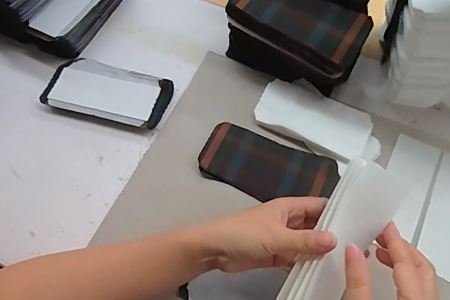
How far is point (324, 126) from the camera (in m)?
0.463
